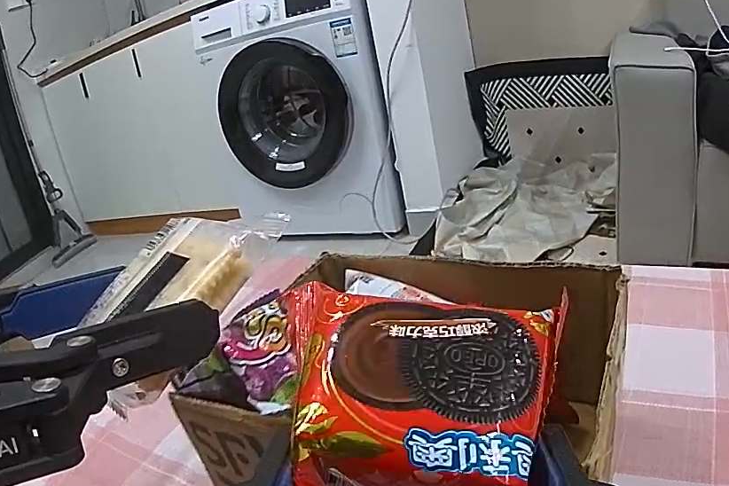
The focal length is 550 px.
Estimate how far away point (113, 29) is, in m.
2.448
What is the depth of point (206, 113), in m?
1.926
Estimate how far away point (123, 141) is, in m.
2.185
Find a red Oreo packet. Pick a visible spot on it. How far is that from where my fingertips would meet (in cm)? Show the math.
Where the fingertips would meet: at (423, 454), depth ≈ 12.9 cm
Red Oreo packet: at (417, 402), depth ≈ 10.7 cm
Ahead = object depth - fingertip depth = 10.7 - 12.9 = -2.2 cm
Right of the fingertips ≈ -0.1 cm
Down from the fingertips ≈ -1.7 cm
Distance = sqrt(ahead^2 + right^2 + down^2) = sqrt((-2.2)^2 + (-0.1)^2 + (-1.7)^2) = 2.8 cm
